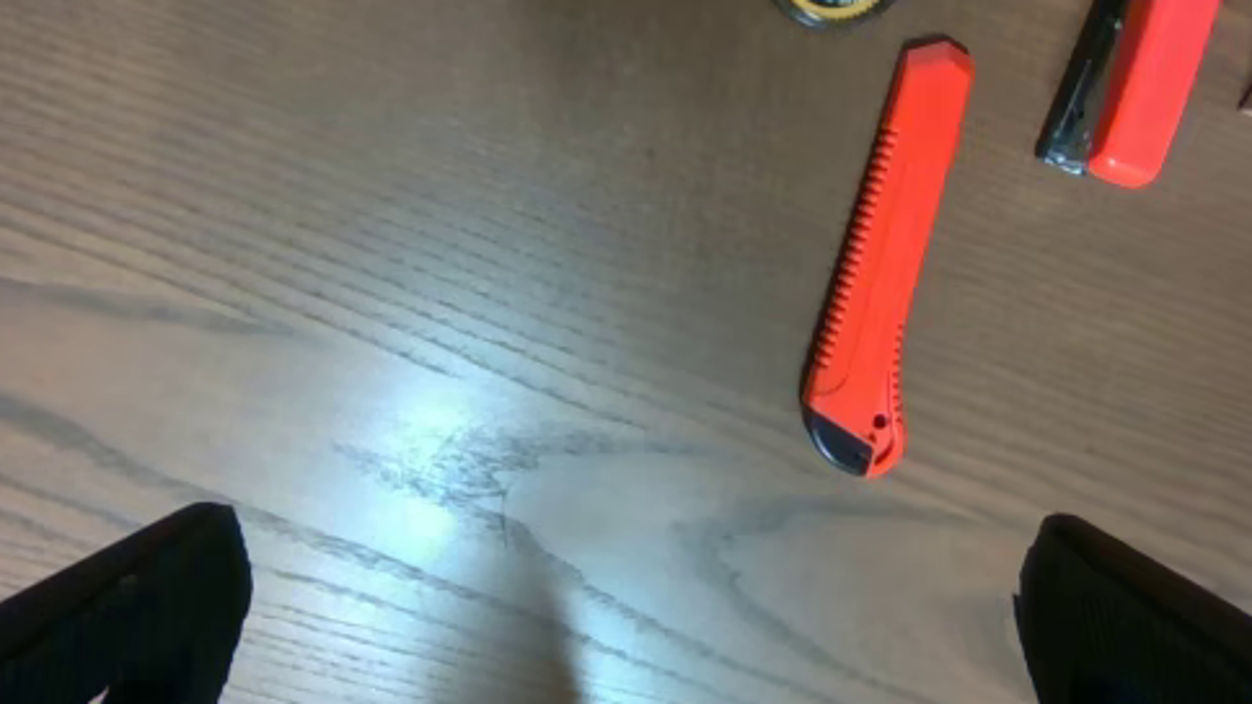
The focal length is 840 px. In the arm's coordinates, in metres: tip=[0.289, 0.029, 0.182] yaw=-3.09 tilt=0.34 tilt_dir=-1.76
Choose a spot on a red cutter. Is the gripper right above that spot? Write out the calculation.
Red cutter: pixel (849, 389)
Where the gripper would land: (579, 285)
Gap right in the image ≈ 0.090 m
Gap up in the image ≈ -0.034 m
Image right, in the arm's axes = (cos(yaw), sin(yaw)) = (cos(-3.09), sin(-3.09)) = (-0.999, -0.052)
Image up, in the arm's axes = (-sin(yaw), cos(yaw)) = (0.052, -0.999)
Move = gap right · image right + gap up · image up = 0.090 · (-0.999, -0.052) + (-0.034) · (0.052, -0.999) = (-0.092, 0.029) m
Goal = tip + move = (0.289, 0.029) + (-0.092, 0.029) = (0.197, 0.058) m
Distance to move = √((-0.092)² + 0.029²) = 0.096 m
Lined up (within 0.02 m)? 0.096 ≥ 0.02, so no
